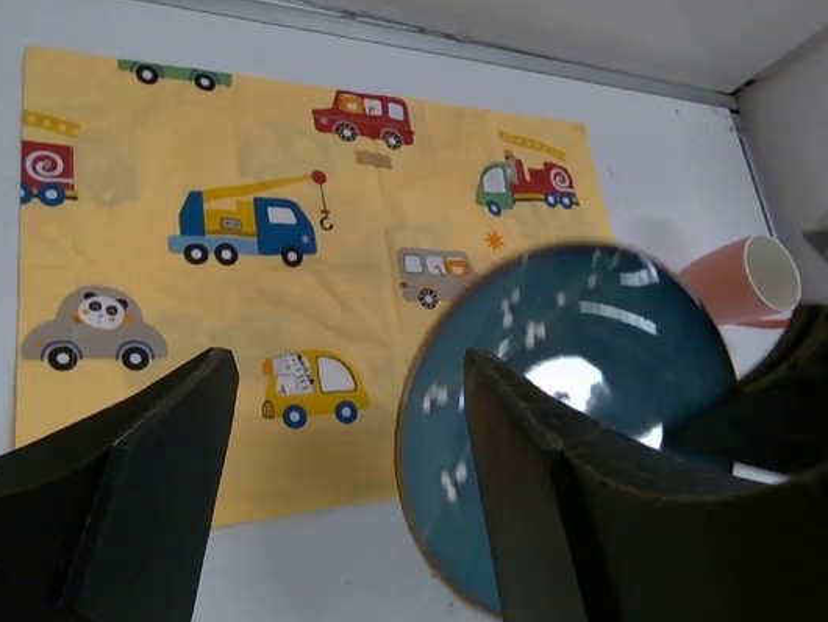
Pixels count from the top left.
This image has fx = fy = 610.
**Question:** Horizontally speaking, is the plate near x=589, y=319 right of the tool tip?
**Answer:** Yes

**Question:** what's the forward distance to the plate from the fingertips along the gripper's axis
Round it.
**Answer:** 12 cm

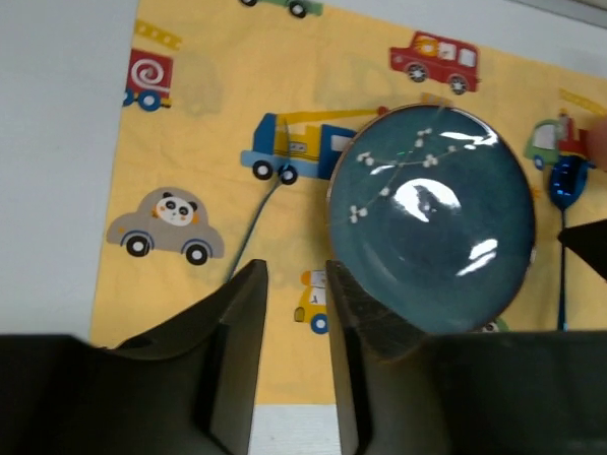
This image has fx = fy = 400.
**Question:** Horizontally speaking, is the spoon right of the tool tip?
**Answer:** Yes

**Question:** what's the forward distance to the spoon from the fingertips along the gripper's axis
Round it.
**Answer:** 22 cm

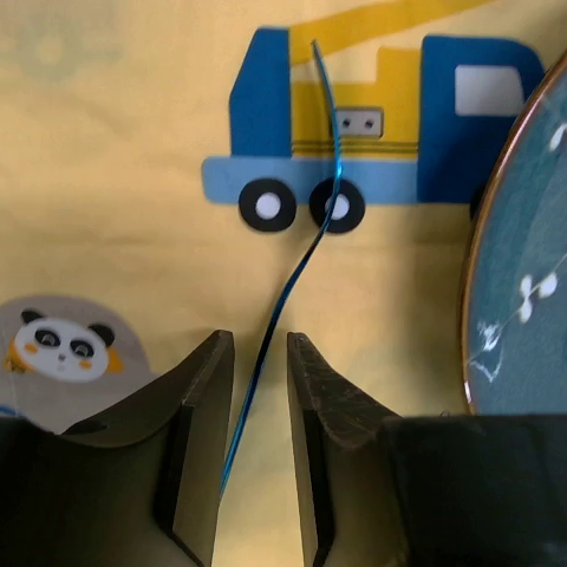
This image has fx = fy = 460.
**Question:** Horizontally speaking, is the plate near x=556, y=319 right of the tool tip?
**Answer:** Yes

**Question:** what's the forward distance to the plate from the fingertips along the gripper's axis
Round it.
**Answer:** 1 cm

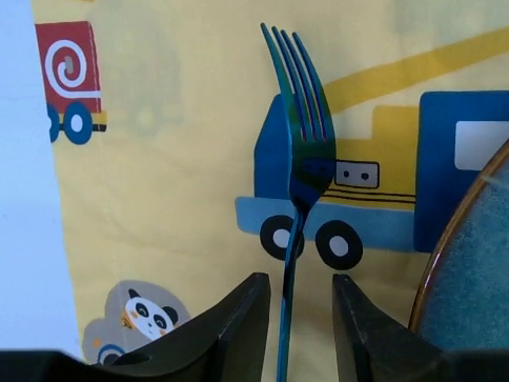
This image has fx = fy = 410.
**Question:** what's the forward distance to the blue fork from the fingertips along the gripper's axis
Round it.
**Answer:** 3 cm

